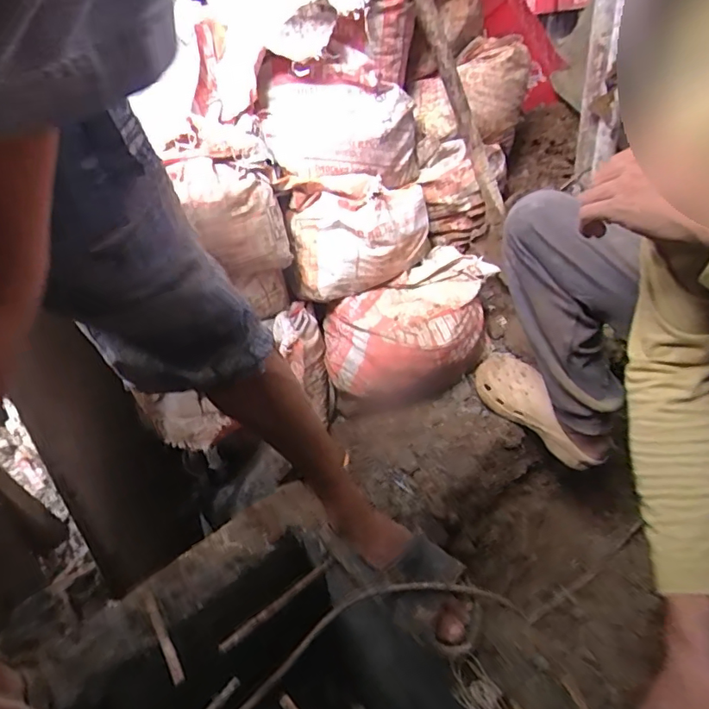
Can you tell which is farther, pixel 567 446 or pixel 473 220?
pixel 473 220

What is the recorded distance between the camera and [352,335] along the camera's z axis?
0.973 metres

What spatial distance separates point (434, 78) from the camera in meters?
1.093

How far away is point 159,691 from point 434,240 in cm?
94.0

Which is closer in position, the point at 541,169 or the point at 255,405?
the point at 255,405

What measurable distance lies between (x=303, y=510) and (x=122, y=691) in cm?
32.0

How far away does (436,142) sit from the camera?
1.097 meters

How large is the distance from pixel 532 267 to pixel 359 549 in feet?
1.488

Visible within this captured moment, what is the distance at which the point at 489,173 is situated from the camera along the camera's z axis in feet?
3.612

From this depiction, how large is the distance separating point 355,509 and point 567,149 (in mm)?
1117

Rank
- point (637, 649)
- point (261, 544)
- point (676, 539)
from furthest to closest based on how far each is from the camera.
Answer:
point (637, 649)
point (261, 544)
point (676, 539)

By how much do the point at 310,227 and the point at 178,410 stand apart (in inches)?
15.65

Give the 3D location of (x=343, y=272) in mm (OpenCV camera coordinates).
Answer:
(-20, -153, 977)

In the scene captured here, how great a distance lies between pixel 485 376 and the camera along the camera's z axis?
0.956 meters

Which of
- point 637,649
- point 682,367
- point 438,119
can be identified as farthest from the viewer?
point 438,119

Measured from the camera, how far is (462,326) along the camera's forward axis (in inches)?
37.05

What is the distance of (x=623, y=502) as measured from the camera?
3.771 ft

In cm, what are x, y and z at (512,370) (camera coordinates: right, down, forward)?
(28.5, 2.9, 94.6)

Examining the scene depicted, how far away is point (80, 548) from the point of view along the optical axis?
127.0cm

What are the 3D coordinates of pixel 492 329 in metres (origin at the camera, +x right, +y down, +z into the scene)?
(0.282, -0.050, 1.069)

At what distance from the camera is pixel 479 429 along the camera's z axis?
94.4 centimetres

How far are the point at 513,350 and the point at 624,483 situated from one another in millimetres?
427
